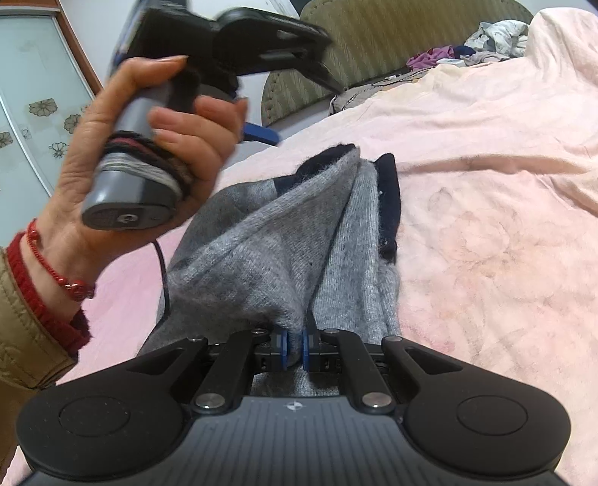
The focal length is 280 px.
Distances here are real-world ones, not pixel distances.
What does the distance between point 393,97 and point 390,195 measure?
18.22 inches

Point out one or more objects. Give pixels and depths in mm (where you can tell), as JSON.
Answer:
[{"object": "small grey garment", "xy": [290, 239]}, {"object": "pink bed sheet", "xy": [487, 194], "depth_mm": 167}]

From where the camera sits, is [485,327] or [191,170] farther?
[191,170]

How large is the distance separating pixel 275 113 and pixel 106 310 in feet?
4.183

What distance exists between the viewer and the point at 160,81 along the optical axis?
0.129 meters

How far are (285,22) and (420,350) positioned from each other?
0.194 metres

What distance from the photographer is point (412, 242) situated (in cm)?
17.4

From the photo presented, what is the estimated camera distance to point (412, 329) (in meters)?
0.125

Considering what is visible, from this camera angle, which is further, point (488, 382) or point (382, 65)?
point (382, 65)

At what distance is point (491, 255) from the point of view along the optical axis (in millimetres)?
132

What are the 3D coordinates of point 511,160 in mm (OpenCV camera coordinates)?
(167, -66, 169)

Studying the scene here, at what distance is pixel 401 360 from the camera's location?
0.073 metres

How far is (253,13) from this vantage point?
0.439 ft

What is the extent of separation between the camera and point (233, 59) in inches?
6.35

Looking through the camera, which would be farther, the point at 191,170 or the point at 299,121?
the point at 299,121

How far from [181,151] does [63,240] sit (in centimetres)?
8.9

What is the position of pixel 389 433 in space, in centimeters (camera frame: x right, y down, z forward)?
(1.8, 3.7, 4.4)

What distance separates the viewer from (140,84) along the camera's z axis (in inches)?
4.88
